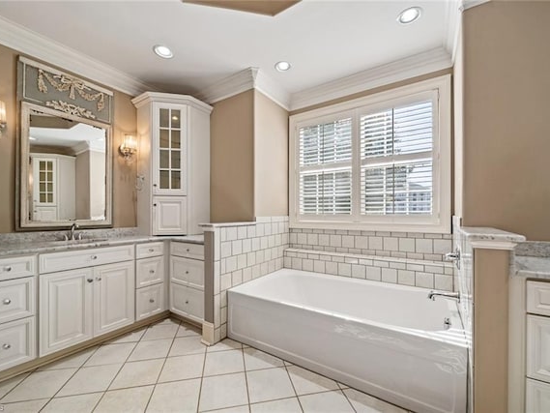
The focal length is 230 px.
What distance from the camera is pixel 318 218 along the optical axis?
2.79 metres

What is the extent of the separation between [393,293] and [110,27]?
3.30m

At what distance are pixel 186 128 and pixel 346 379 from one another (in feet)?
9.09

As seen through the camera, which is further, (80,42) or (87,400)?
(80,42)

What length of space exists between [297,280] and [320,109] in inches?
78.9

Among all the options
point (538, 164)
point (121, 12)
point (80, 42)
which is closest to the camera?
point (538, 164)

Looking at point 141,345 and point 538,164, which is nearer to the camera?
point 538,164

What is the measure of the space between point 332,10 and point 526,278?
6.43 ft

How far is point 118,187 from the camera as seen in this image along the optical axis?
2.56 m

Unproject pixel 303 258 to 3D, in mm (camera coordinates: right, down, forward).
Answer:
(341, 620, 2742)

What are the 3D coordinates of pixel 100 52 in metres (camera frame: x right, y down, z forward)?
(-1.66, -1.45, 2.16)

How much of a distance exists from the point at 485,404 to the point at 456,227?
1.19m

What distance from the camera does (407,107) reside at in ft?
7.48

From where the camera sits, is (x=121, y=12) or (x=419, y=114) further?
(x=419, y=114)

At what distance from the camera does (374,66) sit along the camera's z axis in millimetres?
2347

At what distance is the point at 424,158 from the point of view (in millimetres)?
2187

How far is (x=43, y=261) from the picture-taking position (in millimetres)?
1658

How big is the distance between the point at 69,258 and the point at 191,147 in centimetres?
157

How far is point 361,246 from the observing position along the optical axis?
2.51 meters

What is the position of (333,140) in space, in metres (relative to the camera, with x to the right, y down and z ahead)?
(0.69, -0.77, 2.70)

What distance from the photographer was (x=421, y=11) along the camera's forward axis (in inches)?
66.3

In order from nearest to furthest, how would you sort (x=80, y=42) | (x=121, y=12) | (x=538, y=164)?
(x=538, y=164)
(x=121, y=12)
(x=80, y=42)

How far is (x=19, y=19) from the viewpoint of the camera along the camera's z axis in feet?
5.79
